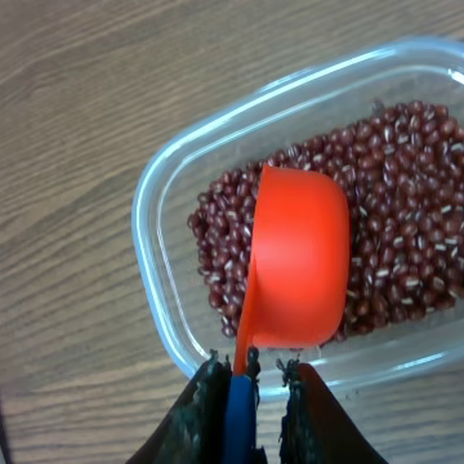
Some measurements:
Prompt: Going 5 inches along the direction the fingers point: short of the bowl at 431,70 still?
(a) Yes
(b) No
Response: (b)

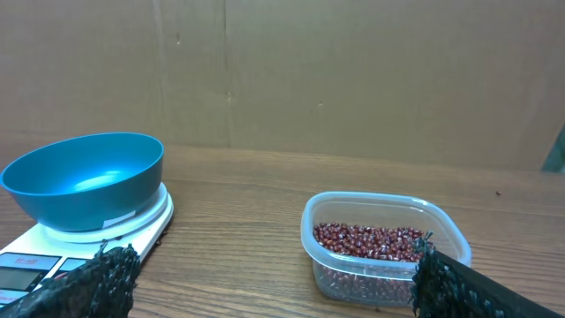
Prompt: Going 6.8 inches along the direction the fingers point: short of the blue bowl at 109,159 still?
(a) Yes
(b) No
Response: (a)

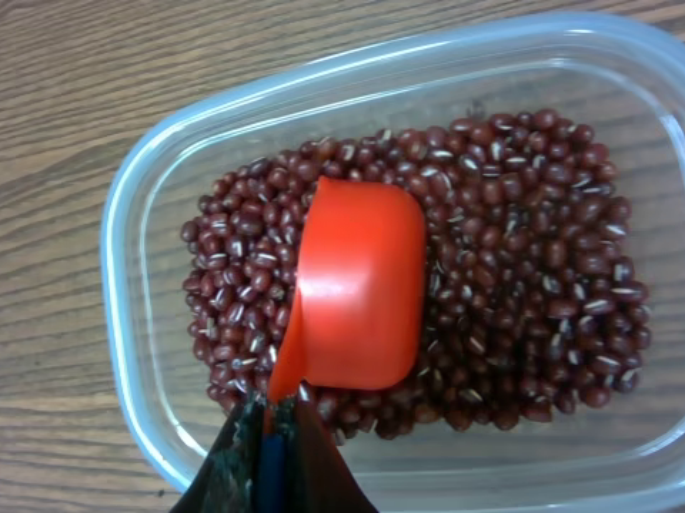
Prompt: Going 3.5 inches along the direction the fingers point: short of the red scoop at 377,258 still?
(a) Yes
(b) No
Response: (b)

